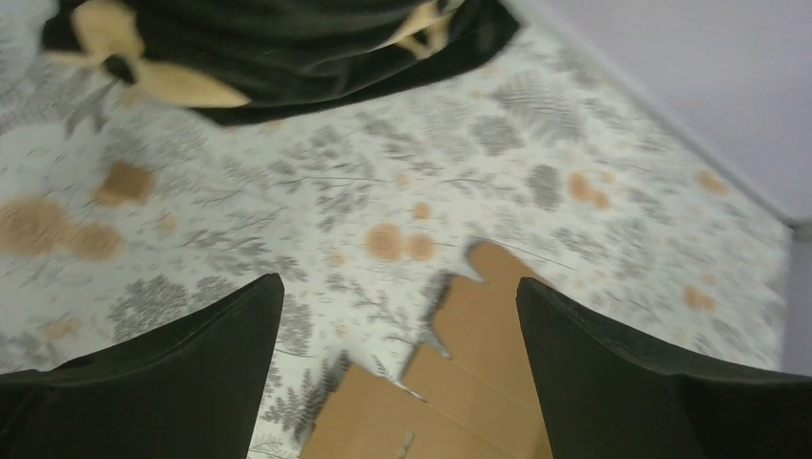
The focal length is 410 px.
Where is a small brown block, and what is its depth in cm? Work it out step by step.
Position in the image: (127, 185)
Edges: (120, 204), (133, 166)
Size in the image = √((133 - 120)² + (204 - 166)²) = 40 px
Actual size ≈ 3.2 cm
Distance = focal length × actual size / size in the image = 410 × 3.2 / 40 = 32.8 cm
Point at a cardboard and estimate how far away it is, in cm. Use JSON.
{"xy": [475, 420], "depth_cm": 42.7}
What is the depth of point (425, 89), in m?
0.46
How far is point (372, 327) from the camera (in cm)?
39.6
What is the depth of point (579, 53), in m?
0.57
